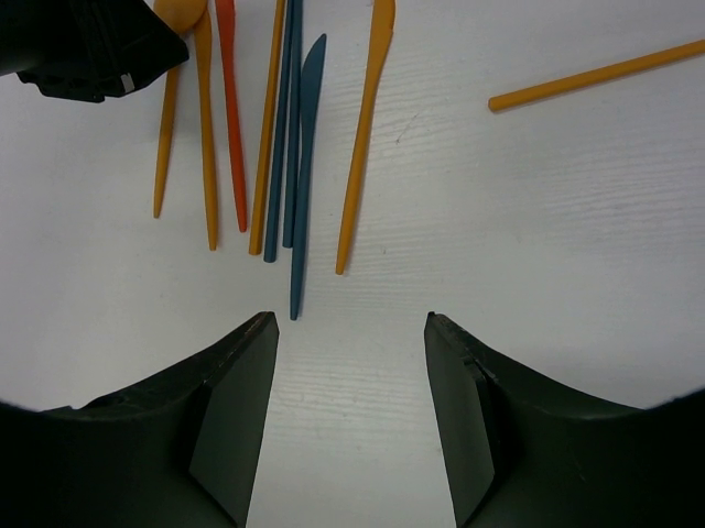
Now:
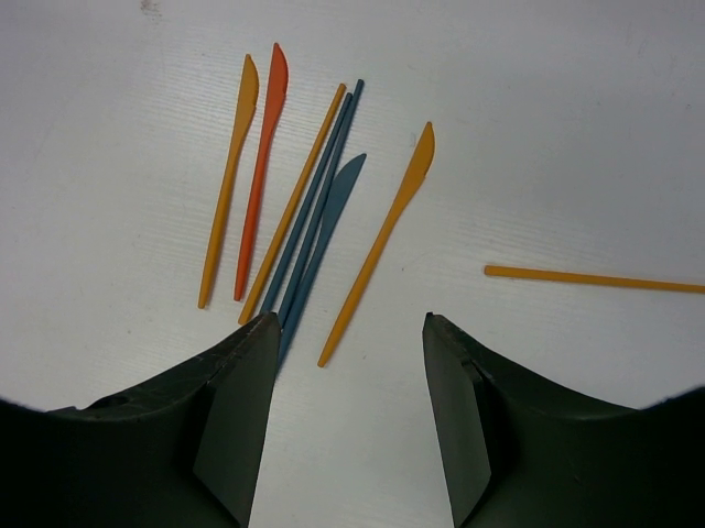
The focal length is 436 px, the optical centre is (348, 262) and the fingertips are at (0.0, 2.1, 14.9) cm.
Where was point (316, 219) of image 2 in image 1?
[295, 124]
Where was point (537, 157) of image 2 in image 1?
out of view
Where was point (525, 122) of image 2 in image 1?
out of view
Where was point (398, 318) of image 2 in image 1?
[407, 197]
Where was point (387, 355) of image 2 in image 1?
[407, 243]
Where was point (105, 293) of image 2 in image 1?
[133, 264]
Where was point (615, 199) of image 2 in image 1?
out of view
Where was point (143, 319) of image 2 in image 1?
[170, 279]
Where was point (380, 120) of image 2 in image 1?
out of view
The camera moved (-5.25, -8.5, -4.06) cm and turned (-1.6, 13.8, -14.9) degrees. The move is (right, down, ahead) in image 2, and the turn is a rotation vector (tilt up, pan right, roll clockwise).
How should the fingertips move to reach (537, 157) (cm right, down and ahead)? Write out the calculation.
Same point in image 1: out of view, so can't triangulate
Depth by eye: about 29.3 cm
Right of the camera = (x - centre x) * depth / focal length = (537 - 348) * 29.3 / 436 = 12.7 cm
Down from the camera = (y - centre y) * depth / focal length = (157 - 262) * 29.3 / 436 = -7.1 cm
Offset = (right, down, depth) - fingertips = (12.7, -7.1, 29.3) - (0.0, 2.1, 14.9) = (12.7, -9.2, 14.4) cm
If I closed now, would that point be between the fingertips? no
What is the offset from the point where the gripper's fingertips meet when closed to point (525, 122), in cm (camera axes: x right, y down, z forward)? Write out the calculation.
Same point in image 1: out of view, so can't triangulate
Depth by eye: about 29.3 cm
Right of the camera = (x - centre x) * depth / focal length = (525 - 348) * 29.3 / 436 = 11.9 cm
Down from the camera = (y - centre y) * depth / focal length = (122 - 262) * 29.3 / 436 = -9.4 cm
Offset = (right, down, depth) - fingertips = (11.9, -9.4, 29.3) - (0.0, 2.1, 14.9) = (11.9, -11.5, 14.4) cm
If I closed now, would that point be between the fingertips? no
